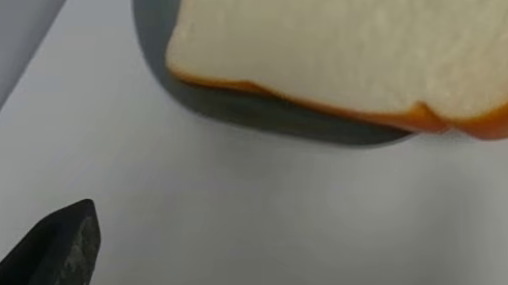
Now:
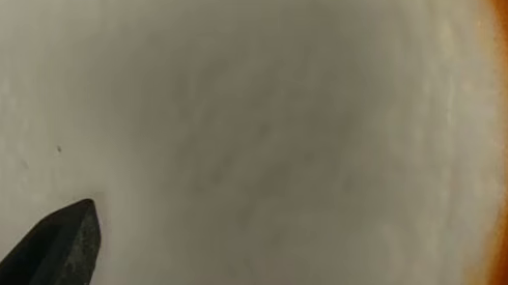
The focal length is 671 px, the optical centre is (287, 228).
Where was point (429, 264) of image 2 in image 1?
out of view
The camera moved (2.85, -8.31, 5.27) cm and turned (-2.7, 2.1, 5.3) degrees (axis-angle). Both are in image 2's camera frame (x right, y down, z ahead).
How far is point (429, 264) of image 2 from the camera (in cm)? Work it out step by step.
In image 1: out of view, so can't triangulate
Depth by eye ≈ 10.9 cm
